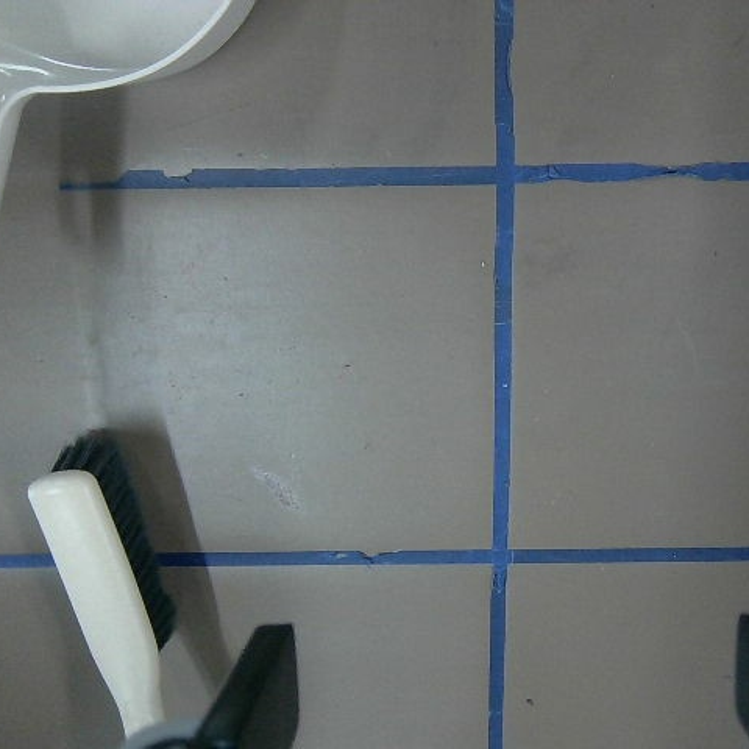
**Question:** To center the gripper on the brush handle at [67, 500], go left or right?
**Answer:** left

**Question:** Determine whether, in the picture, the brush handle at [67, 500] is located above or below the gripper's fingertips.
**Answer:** above

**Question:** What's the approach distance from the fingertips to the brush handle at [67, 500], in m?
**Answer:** 0.233

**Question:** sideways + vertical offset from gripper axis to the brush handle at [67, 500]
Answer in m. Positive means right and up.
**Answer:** -0.226, -0.037

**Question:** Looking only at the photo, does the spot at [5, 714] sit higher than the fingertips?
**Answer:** no

